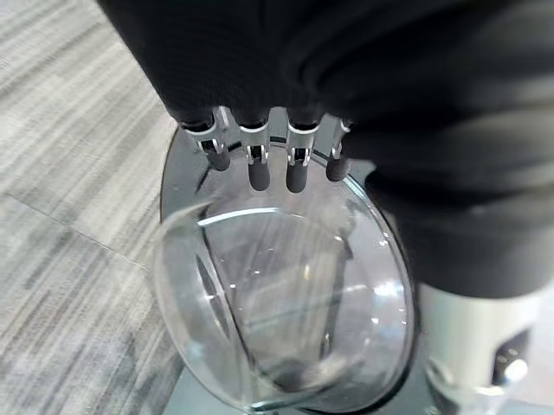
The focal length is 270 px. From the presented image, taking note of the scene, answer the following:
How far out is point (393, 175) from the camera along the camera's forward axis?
0.06m

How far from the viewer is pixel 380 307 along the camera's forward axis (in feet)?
0.81

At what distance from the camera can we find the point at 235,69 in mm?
66

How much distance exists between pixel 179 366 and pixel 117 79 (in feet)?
2.08

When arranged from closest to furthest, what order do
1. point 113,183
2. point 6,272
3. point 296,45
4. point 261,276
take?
1. point 296,45
2. point 261,276
3. point 6,272
4. point 113,183

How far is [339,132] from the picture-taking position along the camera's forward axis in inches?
4.29

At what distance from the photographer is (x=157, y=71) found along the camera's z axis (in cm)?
7.0

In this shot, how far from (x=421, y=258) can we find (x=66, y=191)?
1.980 feet

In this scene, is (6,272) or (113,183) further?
(113,183)

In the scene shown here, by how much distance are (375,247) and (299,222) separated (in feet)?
0.25

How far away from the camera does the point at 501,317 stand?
0.06m

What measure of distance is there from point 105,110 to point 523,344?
0.69m

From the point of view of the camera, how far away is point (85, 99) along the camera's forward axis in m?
0.52

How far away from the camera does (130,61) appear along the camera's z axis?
1.930 ft

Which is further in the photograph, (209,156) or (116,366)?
(116,366)

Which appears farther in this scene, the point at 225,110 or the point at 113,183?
the point at 113,183

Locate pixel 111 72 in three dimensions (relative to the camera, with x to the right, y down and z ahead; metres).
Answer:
(-0.356, -0.313, 0.559)

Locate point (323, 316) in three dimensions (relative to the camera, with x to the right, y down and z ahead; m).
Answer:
(0.042, 0.099, 0.283)

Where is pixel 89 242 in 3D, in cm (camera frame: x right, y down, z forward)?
(-36.2, 3.7, 50.6)

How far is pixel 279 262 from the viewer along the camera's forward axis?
0.28m

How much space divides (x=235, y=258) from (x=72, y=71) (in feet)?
1.70

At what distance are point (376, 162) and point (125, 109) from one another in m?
0.66

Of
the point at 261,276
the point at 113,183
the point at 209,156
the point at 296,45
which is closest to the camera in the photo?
the point at 296,45
